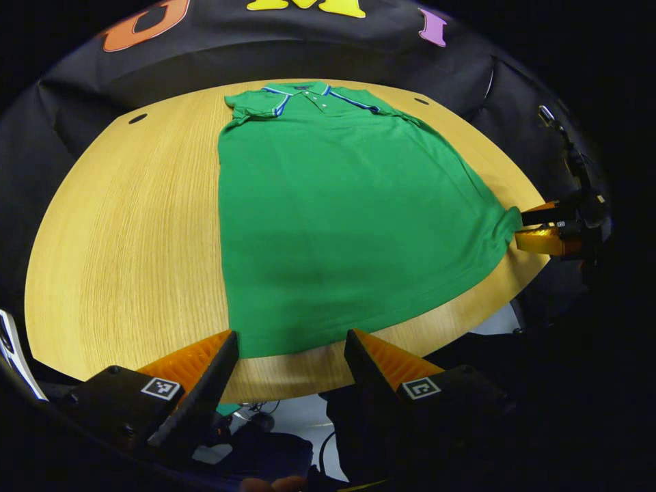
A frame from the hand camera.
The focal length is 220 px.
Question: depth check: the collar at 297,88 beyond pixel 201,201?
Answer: Yes.

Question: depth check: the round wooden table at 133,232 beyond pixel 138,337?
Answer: Yes.

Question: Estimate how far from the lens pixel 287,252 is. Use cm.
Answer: 17.8

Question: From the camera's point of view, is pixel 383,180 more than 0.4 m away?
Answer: No.

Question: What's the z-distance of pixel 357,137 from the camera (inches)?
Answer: 10.8

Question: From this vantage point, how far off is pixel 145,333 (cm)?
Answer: 12.0

